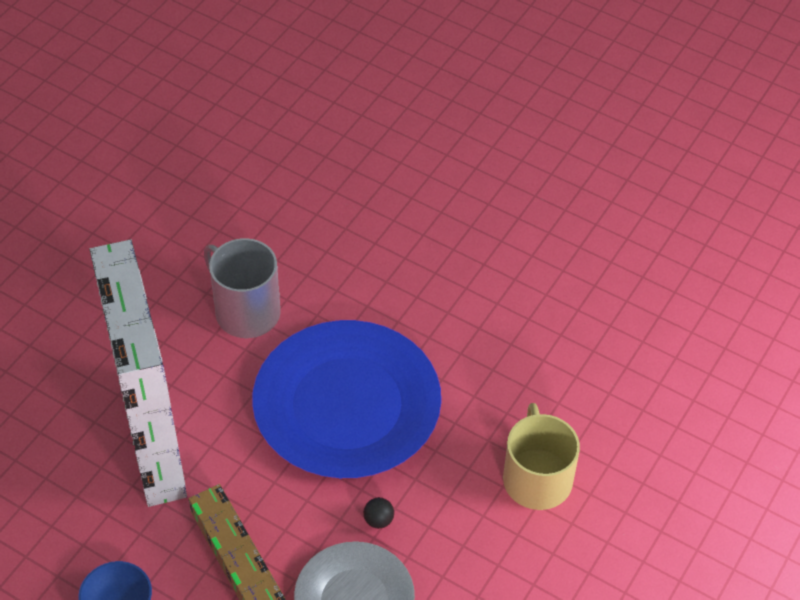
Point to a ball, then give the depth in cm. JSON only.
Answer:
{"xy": [378, 512], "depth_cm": 201.5}

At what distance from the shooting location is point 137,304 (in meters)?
1.873

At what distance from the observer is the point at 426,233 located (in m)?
2.335

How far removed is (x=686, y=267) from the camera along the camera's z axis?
7.562ft

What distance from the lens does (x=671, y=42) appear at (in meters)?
2.581

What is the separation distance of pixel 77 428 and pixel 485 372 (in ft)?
1.816

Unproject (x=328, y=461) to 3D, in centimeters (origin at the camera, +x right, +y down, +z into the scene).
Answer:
(-9.3, 21.1, 208.7)

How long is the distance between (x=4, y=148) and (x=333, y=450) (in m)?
0.737

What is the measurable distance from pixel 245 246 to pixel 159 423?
0.365m

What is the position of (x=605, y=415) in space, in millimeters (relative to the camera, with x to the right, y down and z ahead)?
(276, 155, 2151)

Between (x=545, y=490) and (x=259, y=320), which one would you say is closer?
(x=545, y=490)

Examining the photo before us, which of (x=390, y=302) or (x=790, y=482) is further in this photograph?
(x=390, y=302)

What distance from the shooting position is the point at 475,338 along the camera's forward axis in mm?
2224

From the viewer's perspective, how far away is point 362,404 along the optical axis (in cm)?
215.1

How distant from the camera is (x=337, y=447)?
2.110 meters

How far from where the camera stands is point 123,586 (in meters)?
1.985

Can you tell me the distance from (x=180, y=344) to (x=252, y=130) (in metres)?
0.409

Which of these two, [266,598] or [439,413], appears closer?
[266,598]
